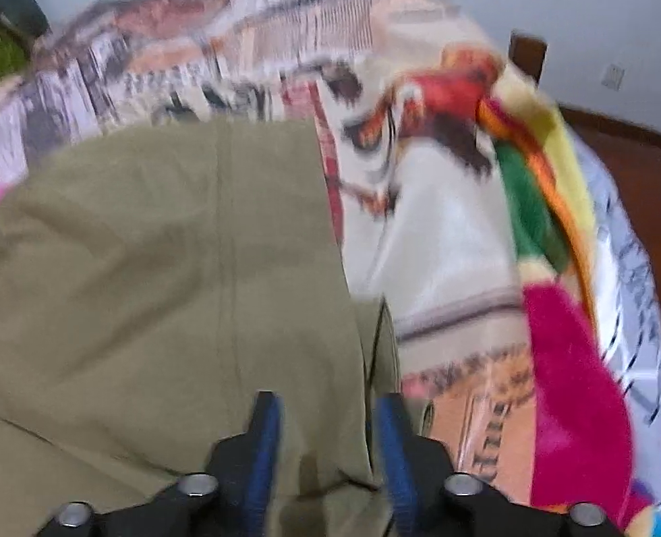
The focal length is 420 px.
> How far does the camera sit from the point at (424, 39)?
About 35.2 cm
> How far into the scene is the point at (221, 162), counting from the camera?
About 26.3 cm
> Which is at less depth: the point at (202, 13) or the point at (369, 380)?
The point at (369, 380)
> Say how much deeper the point at (150, 115) sits than the point at (646, 412).
About 12.8 cm
> How far into the scene is the point at (98, 332), counting from the camera?
About 18.0 cm
